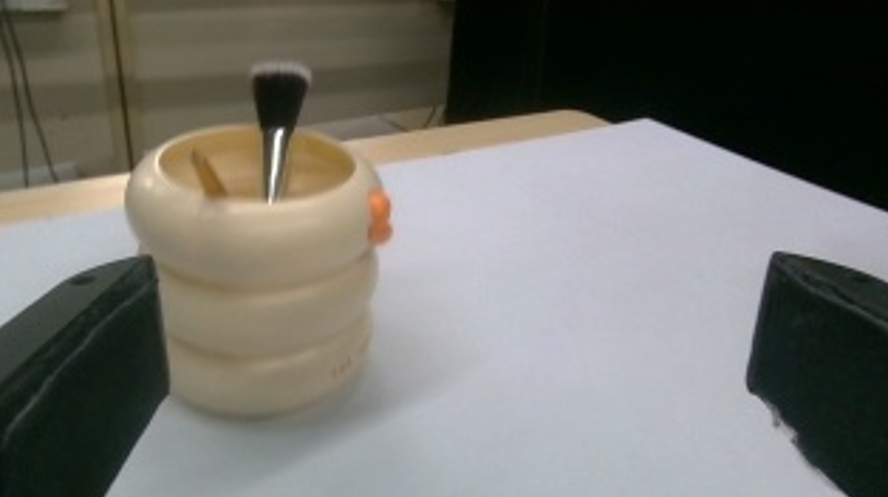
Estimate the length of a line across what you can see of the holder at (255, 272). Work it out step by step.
Actual span: about 12.6 cm
Edges: (235, 126), (308, 402)
Apparent span = sqrt((308 - 235)^2 + (402 - 126)^2) = 285 px
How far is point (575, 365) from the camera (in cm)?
30.7
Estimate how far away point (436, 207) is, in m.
0.449
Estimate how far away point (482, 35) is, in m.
1.473
